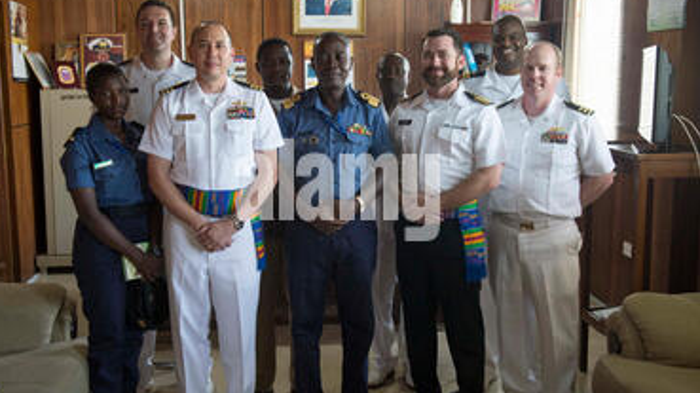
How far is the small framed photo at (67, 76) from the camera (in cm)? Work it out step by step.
Edge pixels: (65, 61), (65, 88)
Actual size ≈ 20.7 cm
Size in the image = 88 − 61 = 27 px
Focal length ≈ 730 px
Distance from the camera = focal length × actual size ÷ size in the image = 730 × 20.7 ÷ 27 = 559.7 cm
